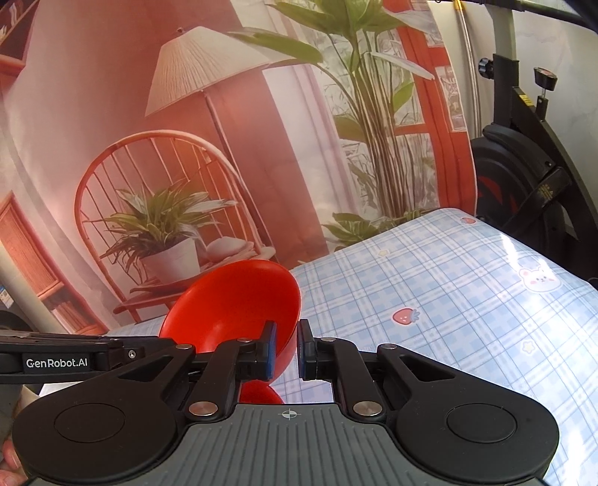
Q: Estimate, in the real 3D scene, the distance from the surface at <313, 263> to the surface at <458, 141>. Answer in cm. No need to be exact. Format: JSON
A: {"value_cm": 42}
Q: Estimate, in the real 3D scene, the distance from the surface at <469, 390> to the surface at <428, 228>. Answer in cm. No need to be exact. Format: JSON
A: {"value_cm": 39}
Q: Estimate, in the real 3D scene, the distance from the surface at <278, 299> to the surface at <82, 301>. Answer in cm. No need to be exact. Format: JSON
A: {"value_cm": 71}
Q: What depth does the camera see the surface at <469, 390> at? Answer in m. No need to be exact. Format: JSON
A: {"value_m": 0.05}
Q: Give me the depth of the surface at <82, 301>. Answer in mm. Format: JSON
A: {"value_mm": 612}
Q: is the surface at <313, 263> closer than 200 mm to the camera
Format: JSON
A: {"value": false}
